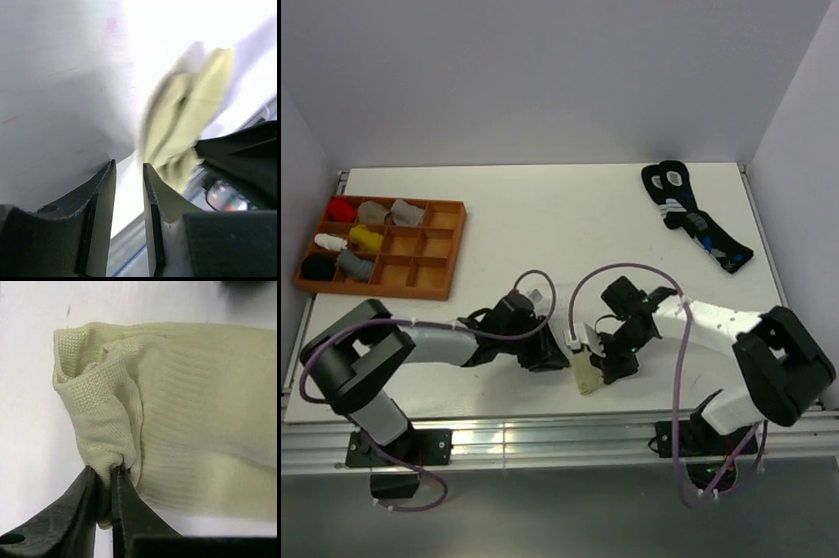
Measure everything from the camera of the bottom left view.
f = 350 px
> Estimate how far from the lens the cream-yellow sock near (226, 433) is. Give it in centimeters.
about 13.0 cm
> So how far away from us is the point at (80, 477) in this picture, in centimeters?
about 12.7 cm
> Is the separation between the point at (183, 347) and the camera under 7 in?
yes
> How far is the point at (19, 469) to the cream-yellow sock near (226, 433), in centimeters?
about 10.1 cm
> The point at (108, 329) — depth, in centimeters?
about 13.9 cm
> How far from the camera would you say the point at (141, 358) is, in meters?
about 0.133 m
